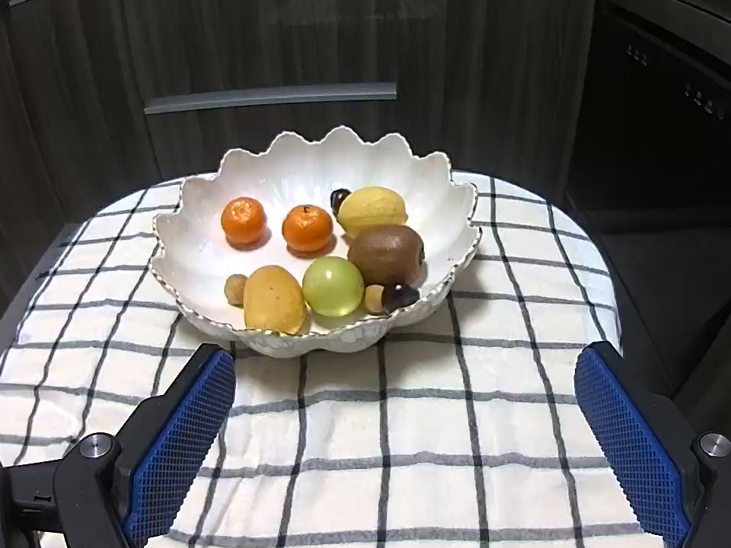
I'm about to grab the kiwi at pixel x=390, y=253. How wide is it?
I'd put it at 6.1 centimeters.
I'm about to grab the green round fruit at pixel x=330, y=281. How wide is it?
I'd put it at 4.7 centimeters.
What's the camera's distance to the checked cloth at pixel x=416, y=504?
That's 25.3 centimeters.
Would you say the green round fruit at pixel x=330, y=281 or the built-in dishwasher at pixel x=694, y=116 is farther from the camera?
Farther: the built-in dishwasher
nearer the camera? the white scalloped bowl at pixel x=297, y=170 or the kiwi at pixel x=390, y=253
That's the kiwi.
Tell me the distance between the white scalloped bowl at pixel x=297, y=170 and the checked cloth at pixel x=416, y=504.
My estimate is 35.9 centimeters.
